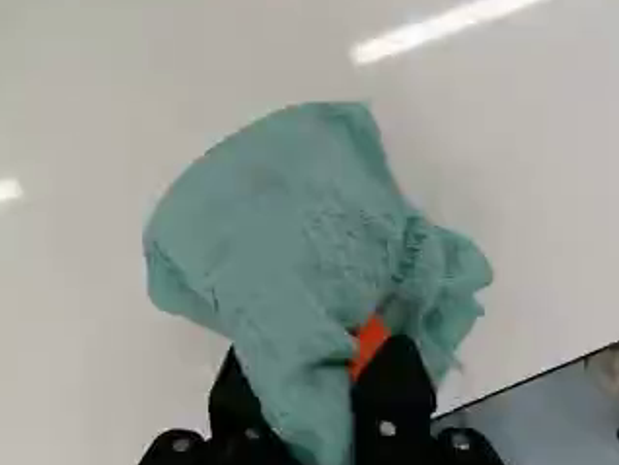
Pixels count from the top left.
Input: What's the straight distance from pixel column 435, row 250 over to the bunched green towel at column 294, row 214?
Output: Approximately 1.8 inches.
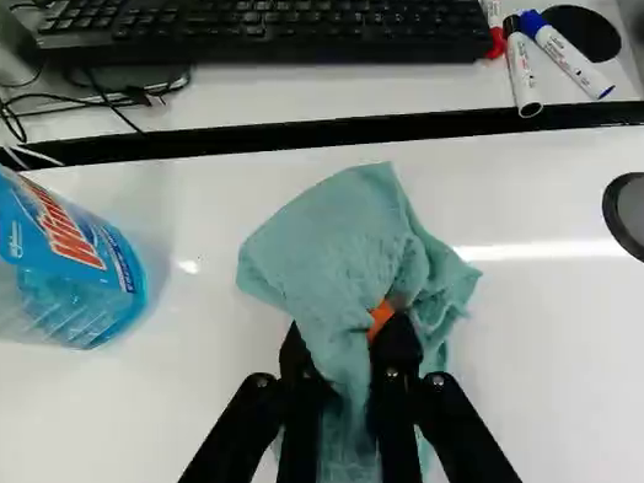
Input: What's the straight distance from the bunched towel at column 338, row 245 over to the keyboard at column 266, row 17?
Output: Approximately 11.0 inches.
